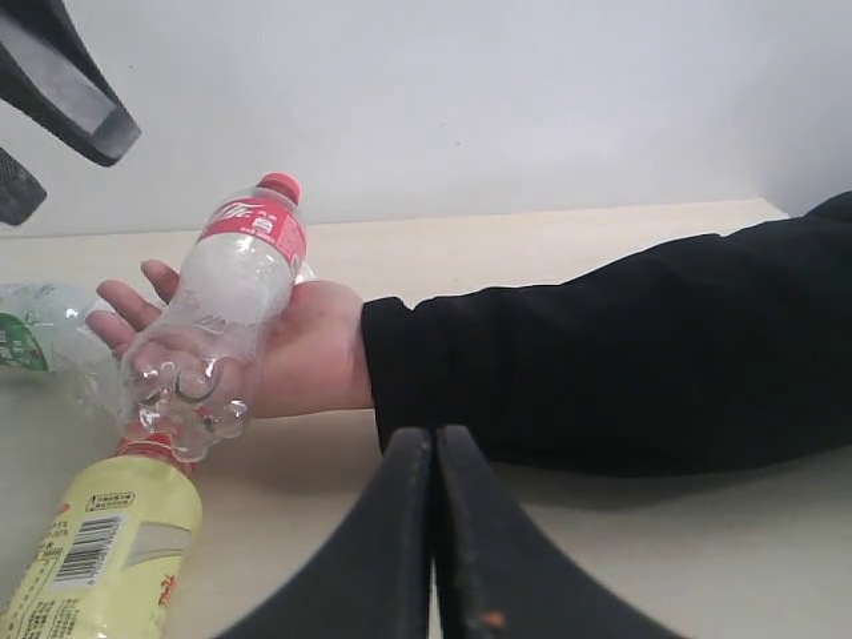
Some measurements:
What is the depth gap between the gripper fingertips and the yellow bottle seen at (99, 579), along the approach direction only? 101 mm
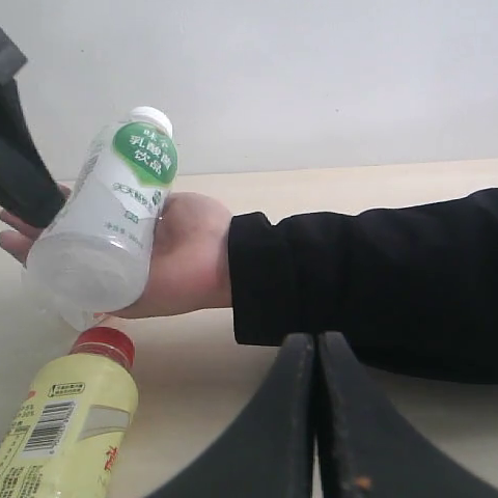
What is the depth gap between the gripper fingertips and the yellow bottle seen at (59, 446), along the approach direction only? 103 mm
